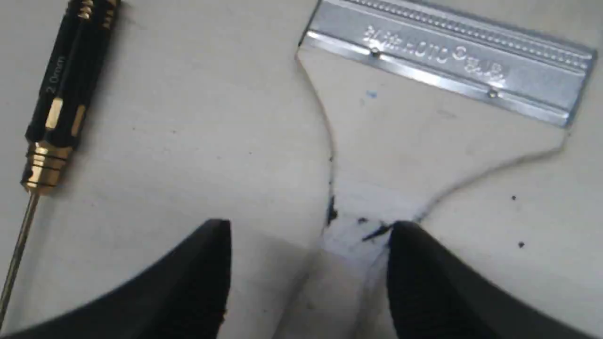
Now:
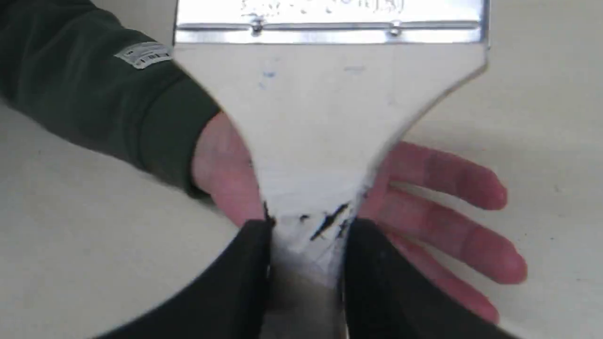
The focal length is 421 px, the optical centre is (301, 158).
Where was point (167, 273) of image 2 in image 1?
out of view
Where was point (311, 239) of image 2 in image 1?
moved
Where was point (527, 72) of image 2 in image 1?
out of view
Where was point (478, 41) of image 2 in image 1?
moved
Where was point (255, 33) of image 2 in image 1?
moved
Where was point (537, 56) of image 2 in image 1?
out of view
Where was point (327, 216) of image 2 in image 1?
moved
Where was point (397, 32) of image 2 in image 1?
moved
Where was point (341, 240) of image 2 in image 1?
moved
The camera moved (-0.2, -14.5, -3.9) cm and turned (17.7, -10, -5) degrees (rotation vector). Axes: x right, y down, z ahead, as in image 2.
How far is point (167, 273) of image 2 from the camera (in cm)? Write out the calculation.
Same point in image 1: out of view, so can't triangulate
Estimated depth ≈ 30.2 cm
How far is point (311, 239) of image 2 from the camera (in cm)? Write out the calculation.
Same point in image 1: it moved, so can't triangulate
Estimated depth ≈ 11.1 cm
